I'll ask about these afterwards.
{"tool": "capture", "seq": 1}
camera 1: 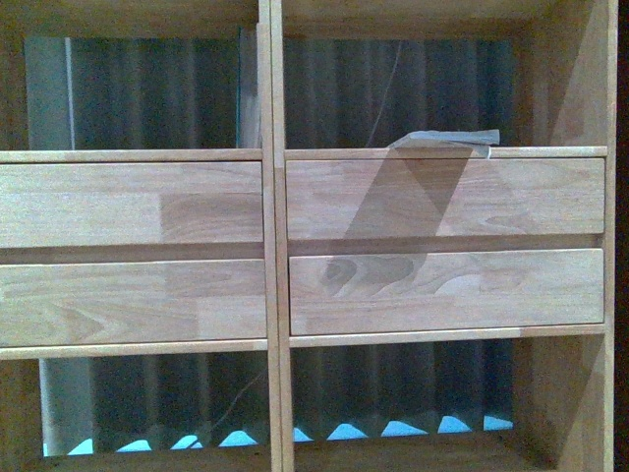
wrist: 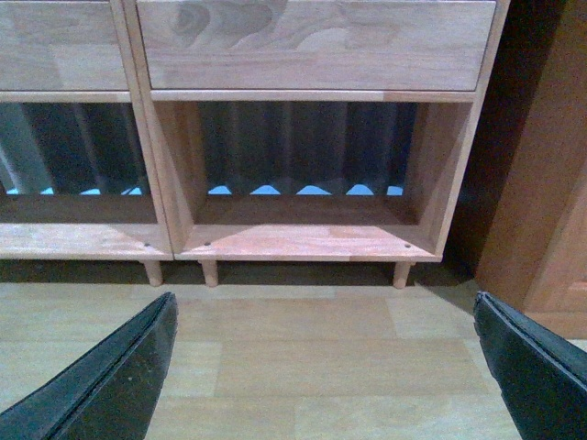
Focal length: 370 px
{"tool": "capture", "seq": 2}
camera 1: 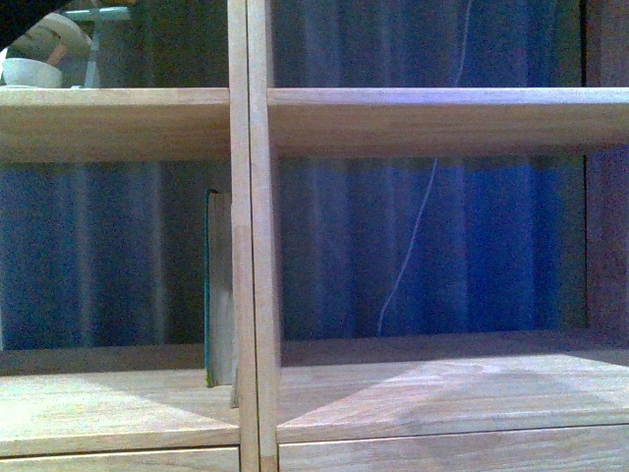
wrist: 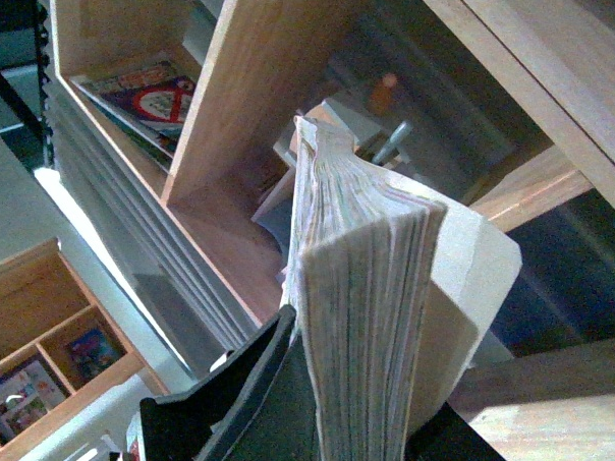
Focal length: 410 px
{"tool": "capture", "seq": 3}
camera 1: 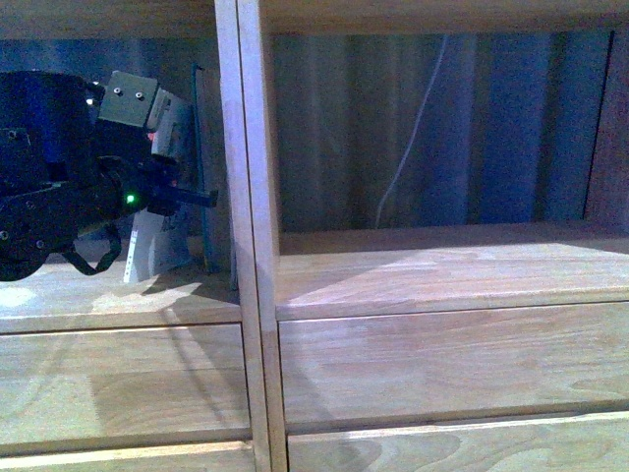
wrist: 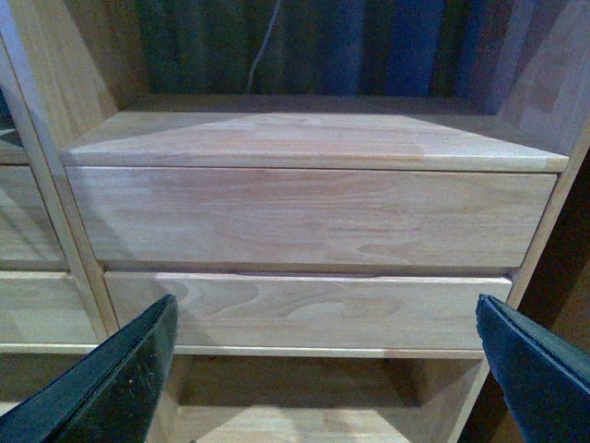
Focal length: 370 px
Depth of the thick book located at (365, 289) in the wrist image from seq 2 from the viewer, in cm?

6.0

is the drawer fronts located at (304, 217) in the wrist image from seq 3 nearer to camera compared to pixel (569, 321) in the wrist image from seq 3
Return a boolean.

True

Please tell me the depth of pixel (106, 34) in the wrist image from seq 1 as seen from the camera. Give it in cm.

56.5

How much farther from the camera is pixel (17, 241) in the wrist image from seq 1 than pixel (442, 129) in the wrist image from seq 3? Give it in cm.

39.8

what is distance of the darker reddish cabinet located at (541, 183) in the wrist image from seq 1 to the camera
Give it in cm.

65.4

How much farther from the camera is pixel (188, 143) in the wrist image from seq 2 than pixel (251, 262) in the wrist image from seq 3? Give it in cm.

10.6

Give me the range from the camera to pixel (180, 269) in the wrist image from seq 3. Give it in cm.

48.3

